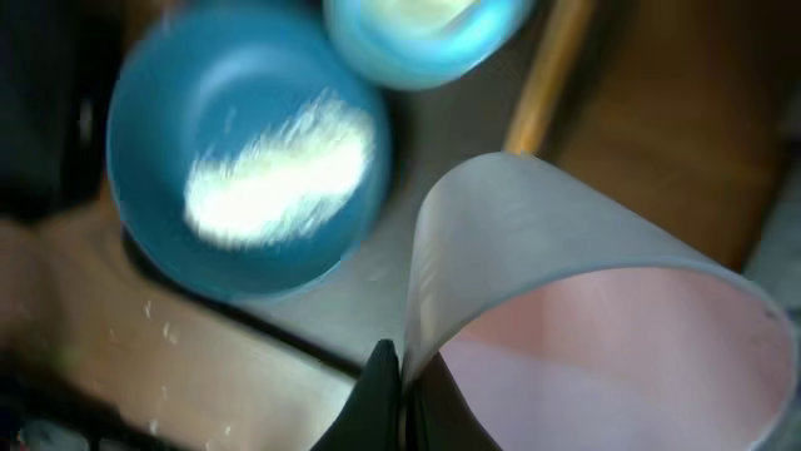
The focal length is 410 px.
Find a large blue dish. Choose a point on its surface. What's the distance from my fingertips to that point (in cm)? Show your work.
Where the fingertips would meet: at (395, 373), depth: about 9.5 cm
Large blue dish: at (223, 70), depth: about 31.3 cm
Forward = object depth - fingertip depth = 31.3 - 9.5 = 21.8 cm
Right of the fingertips: about -13.4 cm
Down from the fingertips: about -15.3 cm
Total distance = sqrt(forward^2 + right^2 + down^2) = sqrt(21.8^2 + (-13.4)^2 + (-15.3)^2) = 29.8 cm
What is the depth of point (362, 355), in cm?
33.9
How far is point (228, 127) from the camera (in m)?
0.325
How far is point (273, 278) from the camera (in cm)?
32.1
